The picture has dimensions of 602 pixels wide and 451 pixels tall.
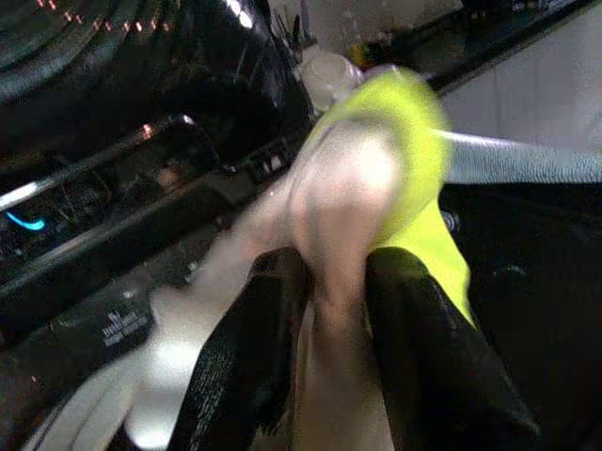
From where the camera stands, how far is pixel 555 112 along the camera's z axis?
0.967 metres

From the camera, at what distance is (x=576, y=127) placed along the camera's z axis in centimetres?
102.0

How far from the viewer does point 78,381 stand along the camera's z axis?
1.225ft

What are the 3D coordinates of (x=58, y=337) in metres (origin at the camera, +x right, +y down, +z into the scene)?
(-0.225, 0.104, 0.350)

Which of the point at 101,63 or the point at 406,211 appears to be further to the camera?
the point at 101,63

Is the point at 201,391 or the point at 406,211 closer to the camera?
the point at 201,391

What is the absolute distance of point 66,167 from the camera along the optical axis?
30.4cm

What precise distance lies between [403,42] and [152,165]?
78.5 centimetres

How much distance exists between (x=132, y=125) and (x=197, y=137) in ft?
0.172

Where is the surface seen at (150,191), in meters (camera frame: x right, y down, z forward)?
(-0.134, -0.029, 0.331)

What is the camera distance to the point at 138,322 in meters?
0.373

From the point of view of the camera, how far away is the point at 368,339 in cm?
8.7

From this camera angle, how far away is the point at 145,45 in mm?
301

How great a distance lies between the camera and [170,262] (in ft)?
1.202

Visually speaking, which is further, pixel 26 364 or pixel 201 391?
pixel 26 364

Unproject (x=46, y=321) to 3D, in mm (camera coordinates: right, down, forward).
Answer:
(-230, 87, 339)

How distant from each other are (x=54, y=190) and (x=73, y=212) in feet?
0.075

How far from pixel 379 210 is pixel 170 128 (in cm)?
28.4

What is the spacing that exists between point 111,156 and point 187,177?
0.205 feet

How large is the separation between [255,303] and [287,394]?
18 millimetres

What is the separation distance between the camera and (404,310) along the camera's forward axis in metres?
0.070

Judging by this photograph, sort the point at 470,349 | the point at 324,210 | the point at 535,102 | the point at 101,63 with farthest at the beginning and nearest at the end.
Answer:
the point at 535,102
the point at 101,63
the point at 324,210
the point at 470,349

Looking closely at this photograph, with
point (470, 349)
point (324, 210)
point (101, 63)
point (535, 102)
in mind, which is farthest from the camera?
point (535, 102)
